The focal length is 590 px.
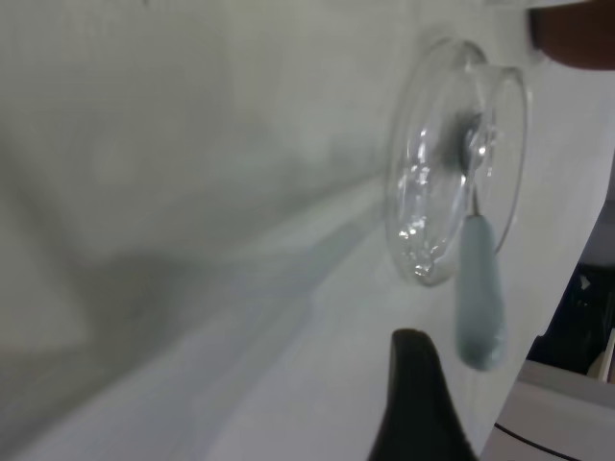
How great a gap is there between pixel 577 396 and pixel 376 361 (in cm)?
210.0

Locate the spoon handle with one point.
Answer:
(479,307)

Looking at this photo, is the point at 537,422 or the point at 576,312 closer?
the point at 537,422

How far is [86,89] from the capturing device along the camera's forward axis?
0.093 metres

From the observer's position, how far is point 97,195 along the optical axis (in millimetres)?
98

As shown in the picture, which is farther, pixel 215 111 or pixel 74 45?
pixel 215 111

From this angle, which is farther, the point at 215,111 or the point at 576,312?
the point at 576,312

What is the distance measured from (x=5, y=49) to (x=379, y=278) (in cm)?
14.5

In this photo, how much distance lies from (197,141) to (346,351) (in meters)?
0.102

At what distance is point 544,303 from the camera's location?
1.726 feet

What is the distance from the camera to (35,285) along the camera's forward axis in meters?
0.092

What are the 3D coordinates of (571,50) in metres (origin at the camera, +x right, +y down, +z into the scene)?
(0.128, -0.093, 0.295)

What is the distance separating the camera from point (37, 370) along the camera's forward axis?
0.311 ft

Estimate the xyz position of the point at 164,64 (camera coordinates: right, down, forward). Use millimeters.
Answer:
(-27, -31, 106)

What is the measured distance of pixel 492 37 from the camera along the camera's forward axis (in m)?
0.259

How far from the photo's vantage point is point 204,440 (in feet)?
0.447

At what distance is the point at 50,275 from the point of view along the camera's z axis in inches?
3.68

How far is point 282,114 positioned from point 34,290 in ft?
0.229
